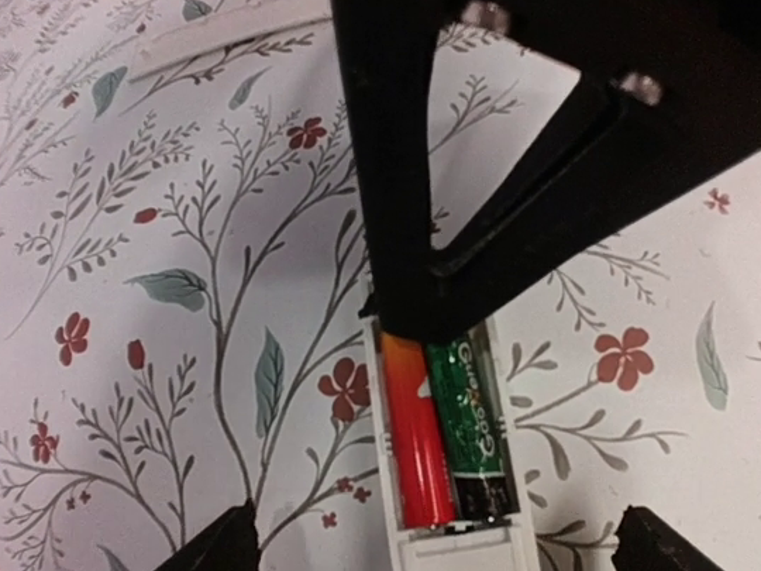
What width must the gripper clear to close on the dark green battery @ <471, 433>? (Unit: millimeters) 11
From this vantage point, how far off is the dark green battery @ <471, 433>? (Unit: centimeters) 9
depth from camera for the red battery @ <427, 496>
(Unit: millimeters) 88
